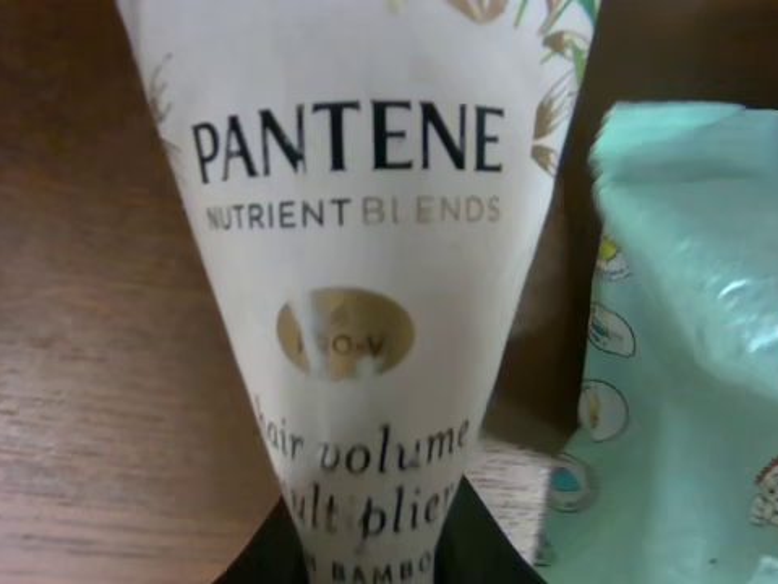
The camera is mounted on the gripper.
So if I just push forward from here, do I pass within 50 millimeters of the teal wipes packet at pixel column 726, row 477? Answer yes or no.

no

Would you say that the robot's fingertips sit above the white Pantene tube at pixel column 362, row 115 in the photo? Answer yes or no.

no

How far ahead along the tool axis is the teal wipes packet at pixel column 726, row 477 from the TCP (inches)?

0.2

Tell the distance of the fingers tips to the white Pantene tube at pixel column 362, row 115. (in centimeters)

6.5

